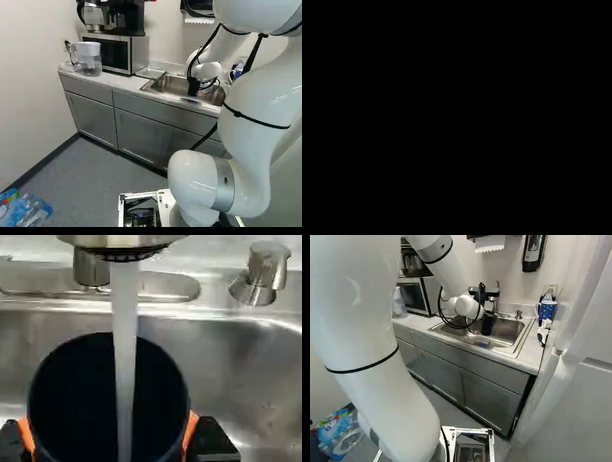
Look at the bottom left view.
| the point at x=182, y=455 depth | 5.6 inches |
| viewer distance to the point at x=20, y=316 | 12.8 inches |
| Distance (the point at x=296, y=297, the point at x=62, y=389) | 12.7 inches |
| Euclidean distance the point at x=182, y=455 to the point at x=12, y=386 | 13.6 inches |
| distance from the point at x=20, y=316 to the point at x=282, y=432 | 14.4 inches |
